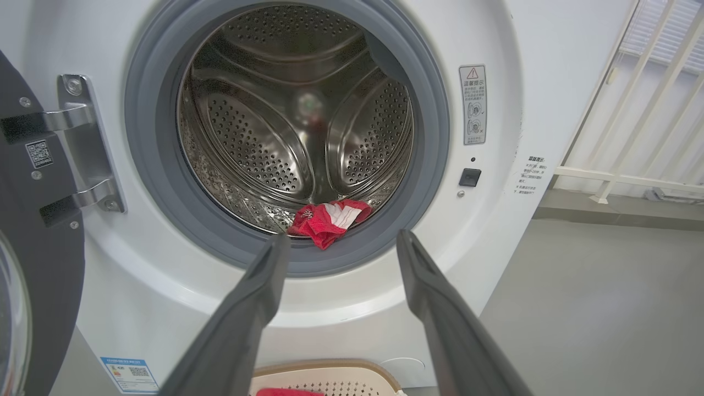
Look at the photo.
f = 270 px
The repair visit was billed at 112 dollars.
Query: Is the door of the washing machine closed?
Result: No, it's open.
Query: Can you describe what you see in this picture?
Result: A white front-loading washer stands open with a red and white cloth inside its metal drum, a basket sits below it, and two gray gripper fingers reach in from the bottom of the view.
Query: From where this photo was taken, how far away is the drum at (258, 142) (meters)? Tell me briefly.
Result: 0.652m.
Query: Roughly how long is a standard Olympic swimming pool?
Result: About 50 meters
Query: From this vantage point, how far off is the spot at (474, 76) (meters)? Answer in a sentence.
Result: It's 0.275m away.
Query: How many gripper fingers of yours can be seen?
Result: Two
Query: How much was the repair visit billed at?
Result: The repair visit was billed at 112 dollars.
